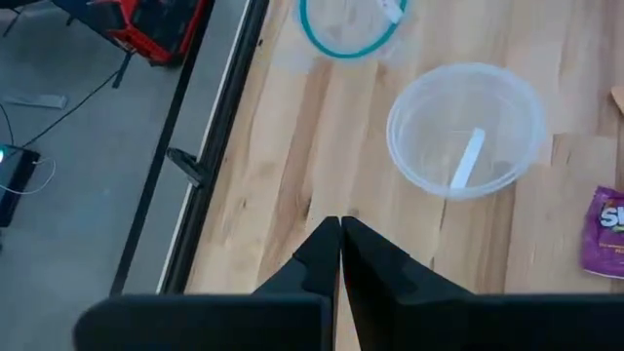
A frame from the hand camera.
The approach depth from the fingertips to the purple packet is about 113 millimetres.
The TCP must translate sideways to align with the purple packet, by 208 millimetres right.
